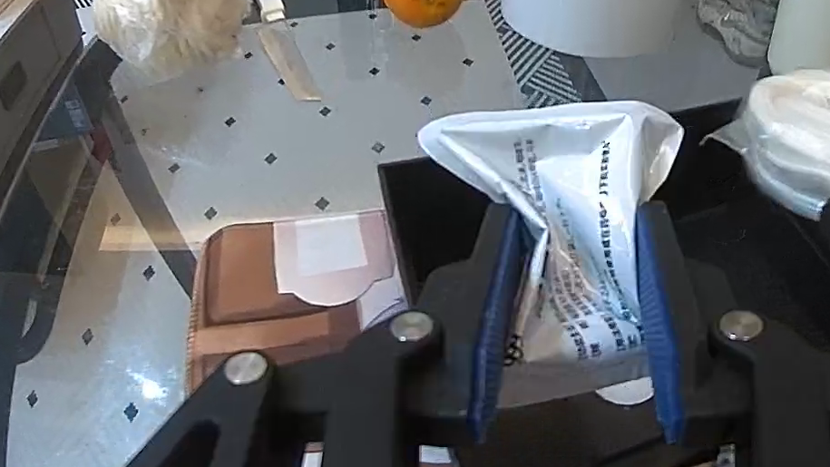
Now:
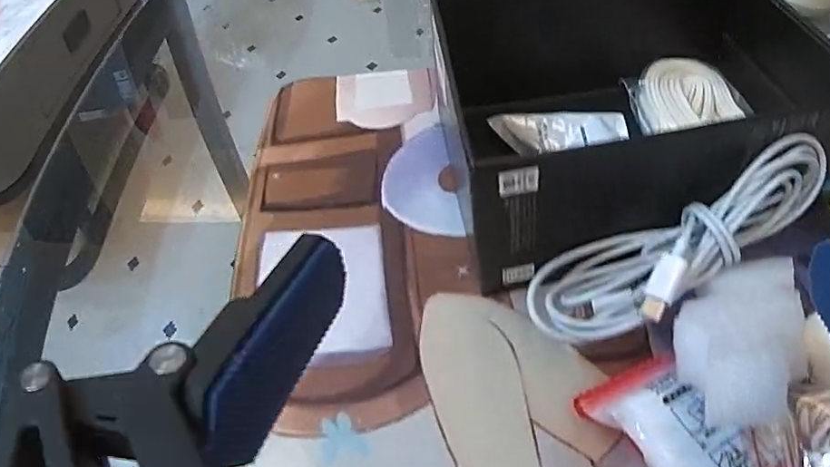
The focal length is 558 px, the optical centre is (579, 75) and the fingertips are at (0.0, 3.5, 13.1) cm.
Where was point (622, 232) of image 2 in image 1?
out of view
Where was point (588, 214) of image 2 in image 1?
[606, 454]
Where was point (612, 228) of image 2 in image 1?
out of view
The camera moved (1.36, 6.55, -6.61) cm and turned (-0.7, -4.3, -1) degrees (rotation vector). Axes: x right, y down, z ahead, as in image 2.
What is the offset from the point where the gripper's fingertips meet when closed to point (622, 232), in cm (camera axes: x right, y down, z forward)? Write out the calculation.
In image 1: out of view, so can't triangulate
Estimated depth ≈ 20.7 cm
Right of the camera ≈ 1.7 cm
Down from the camera ≈ 6.0 cm
Offset = (right, down, depth) - fingertips = (1.7, 6.0, 20.7) - (0.0, 3.5, 13.1) = (1.7, 2.5, 7.6) cm
Between the fingers? no
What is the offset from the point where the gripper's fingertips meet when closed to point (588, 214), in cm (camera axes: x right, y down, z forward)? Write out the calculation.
In image 1: (606, 454)
Lens distortion: too large to triangulate
Estimated depth ≈ 19.3 cm
Right of the camera = (x - centre x) · depth / focal length = (588 - 579) · 19.3 / 558 = 0.3 cm
Down from the camera = (y - centre y) · depth / focal length = (214 - 75) · 19.3 / 558 = 4.8 cm
Offset = (right, down, depth) - fingertips = (0.3, 4.8, 19.3) - (0.0, 3.5, 13.1) = (0.3, 1.3, 6.2) cm
Between the fingers? no
